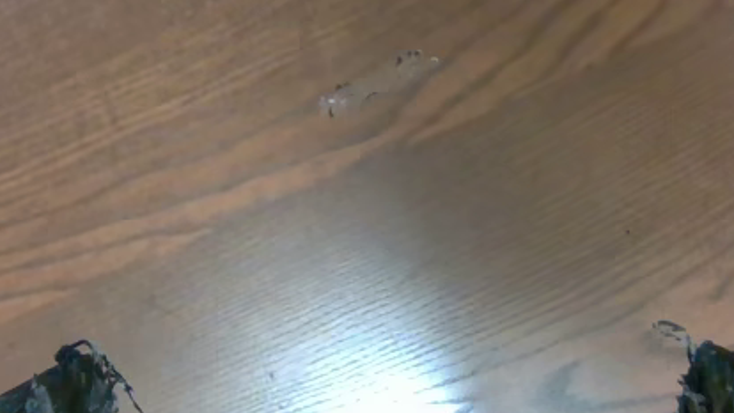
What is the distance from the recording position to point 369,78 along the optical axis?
0.369 meters

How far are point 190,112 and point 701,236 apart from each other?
0.347 meters

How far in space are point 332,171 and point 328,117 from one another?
35 millimetres

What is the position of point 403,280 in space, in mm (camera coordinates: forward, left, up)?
(386, -25, -50)

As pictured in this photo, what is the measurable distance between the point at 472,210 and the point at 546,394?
13.9cm

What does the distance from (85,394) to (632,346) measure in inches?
14.90

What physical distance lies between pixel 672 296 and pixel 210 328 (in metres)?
0.314

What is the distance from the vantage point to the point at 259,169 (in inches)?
14.92

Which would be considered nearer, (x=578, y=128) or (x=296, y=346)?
(x=578, y=128)

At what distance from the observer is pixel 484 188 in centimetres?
37.6

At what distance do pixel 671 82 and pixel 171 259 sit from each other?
1.142 ft

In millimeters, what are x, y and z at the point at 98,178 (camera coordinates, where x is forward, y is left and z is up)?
(383, 177, 19)

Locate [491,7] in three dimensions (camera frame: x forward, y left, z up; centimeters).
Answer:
(36.1, -8.0, 12.6)

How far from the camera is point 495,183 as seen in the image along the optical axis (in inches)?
14.78

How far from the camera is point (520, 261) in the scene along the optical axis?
0.382 metres

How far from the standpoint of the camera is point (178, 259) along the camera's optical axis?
1.275 ft

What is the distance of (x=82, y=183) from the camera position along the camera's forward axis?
383 millimetres

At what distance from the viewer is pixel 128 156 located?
380 mm

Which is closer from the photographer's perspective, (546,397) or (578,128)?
(578,128)

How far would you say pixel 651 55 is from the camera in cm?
36.2
